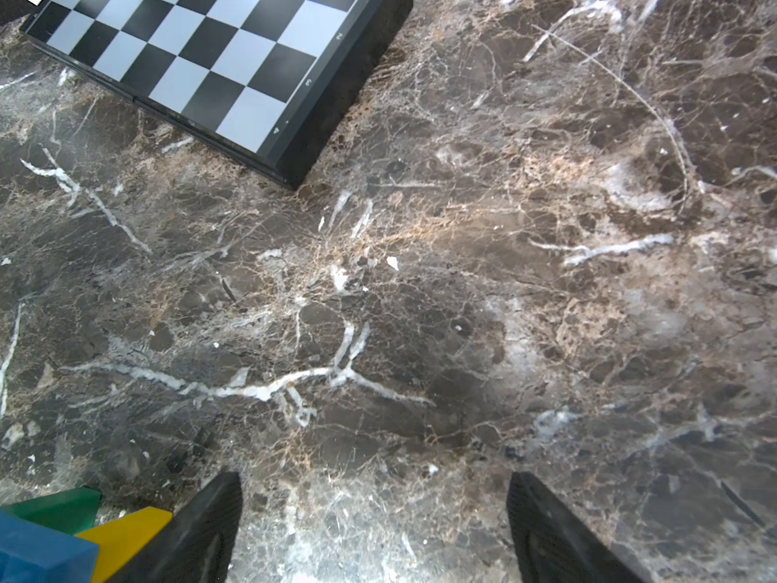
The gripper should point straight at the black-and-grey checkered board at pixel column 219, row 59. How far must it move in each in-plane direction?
That's 0.097 metres to the left and 0.121 metres up.
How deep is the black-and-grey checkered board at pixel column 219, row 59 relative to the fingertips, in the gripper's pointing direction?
0.181 metres ahead.
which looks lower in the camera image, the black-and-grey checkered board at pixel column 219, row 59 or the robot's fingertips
In the camera image, the robot's fingertips appear lower than the black-and-grey checkered board at pixel column 219, row 59.
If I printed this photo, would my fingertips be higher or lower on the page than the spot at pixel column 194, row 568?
In the photo, the fingertips appear higher than the spot at pixel column 194, row 568.
